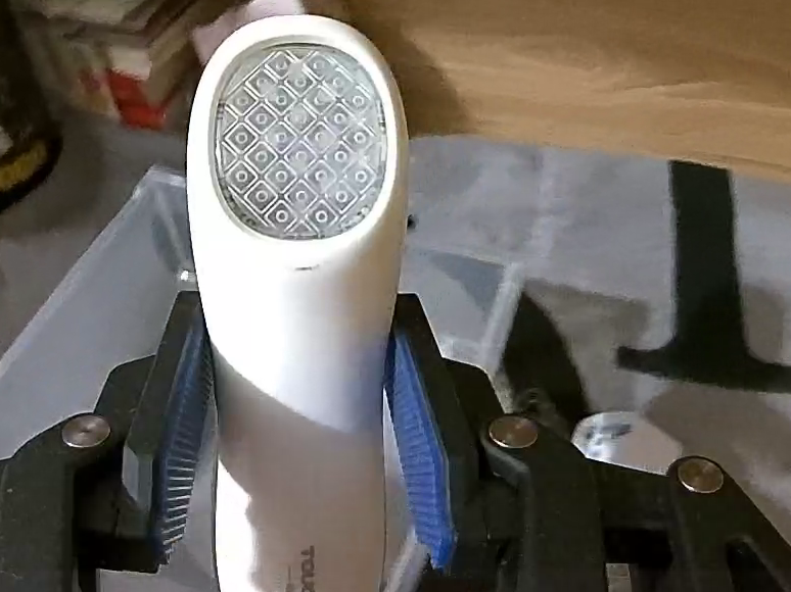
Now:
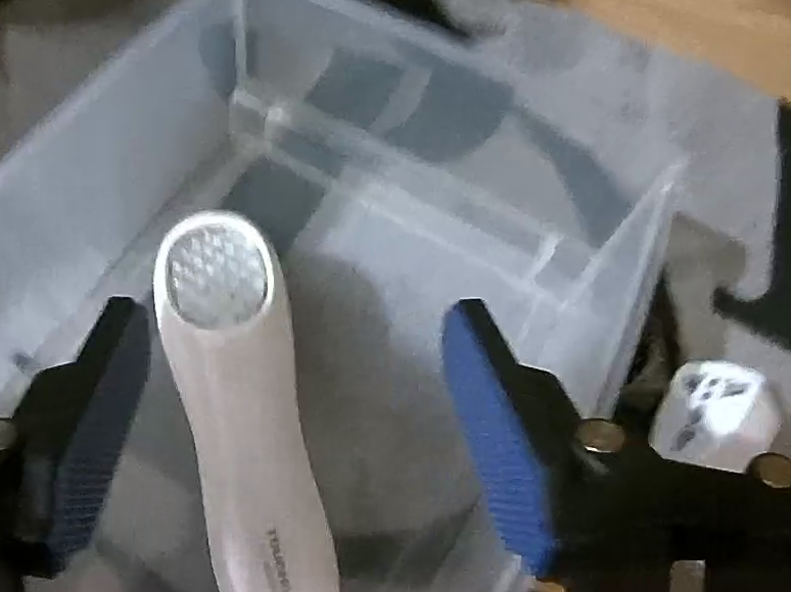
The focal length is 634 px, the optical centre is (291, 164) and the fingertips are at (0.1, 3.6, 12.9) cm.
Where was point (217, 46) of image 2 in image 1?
[162, 235]
